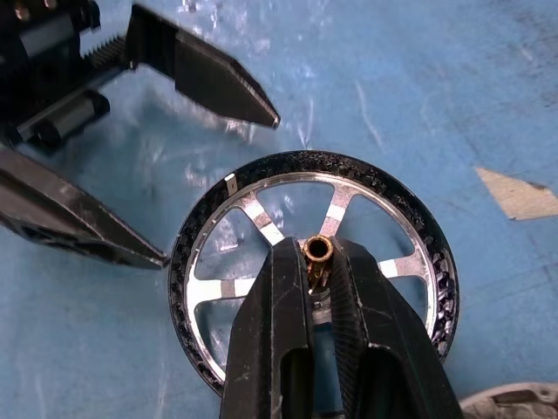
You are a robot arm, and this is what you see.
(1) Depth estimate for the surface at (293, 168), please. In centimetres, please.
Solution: 13.0
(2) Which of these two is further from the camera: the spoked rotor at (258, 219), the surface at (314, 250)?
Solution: spoked rotor at (258, 219)
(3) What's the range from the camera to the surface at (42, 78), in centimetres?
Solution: 12.6
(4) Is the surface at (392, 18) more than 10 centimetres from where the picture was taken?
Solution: Yes
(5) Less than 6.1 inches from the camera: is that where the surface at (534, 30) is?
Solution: No
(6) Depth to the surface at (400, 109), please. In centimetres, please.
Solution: 18.2
